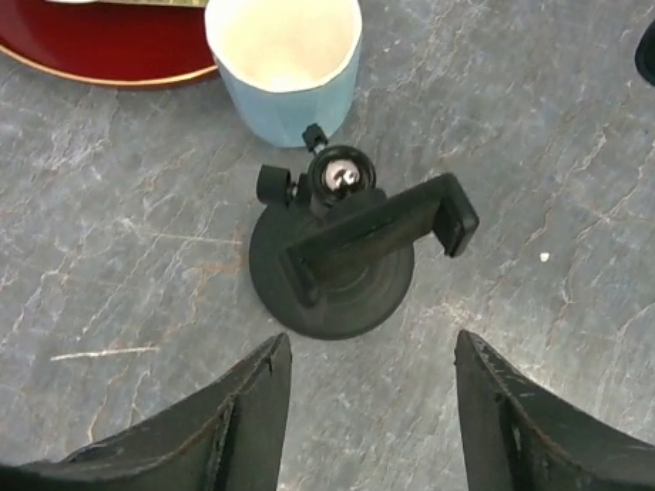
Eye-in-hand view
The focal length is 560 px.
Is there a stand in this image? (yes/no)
Yes

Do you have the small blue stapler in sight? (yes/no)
No

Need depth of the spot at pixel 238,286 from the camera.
Depth: 38.7 cm.

